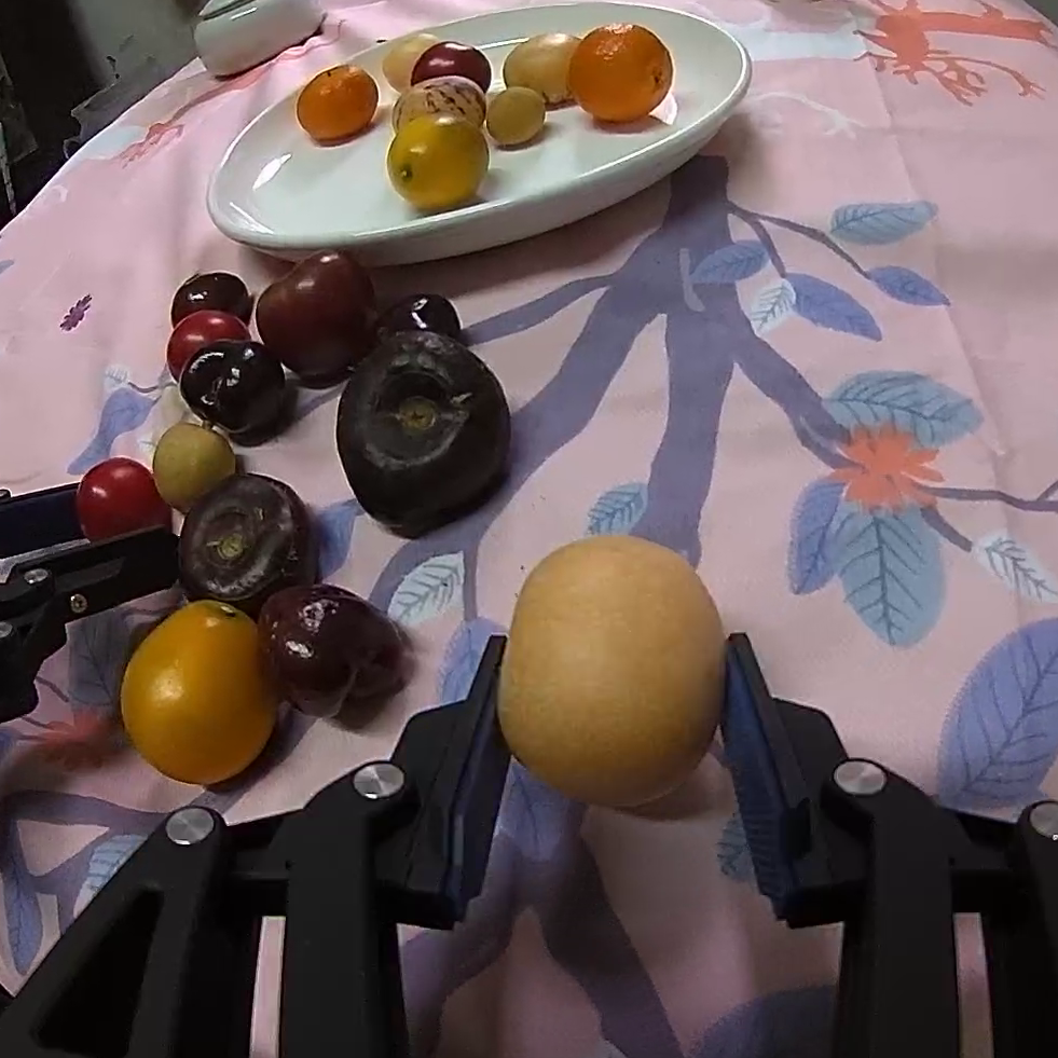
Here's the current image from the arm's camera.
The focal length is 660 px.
the pink tablecloth at <1010, 301> depth value (centimeters): 18
the tan pear at <613, 670> width, estimated (centimeters): 3
the tan pear at <613, 670> distance from lens (centimeters): 9
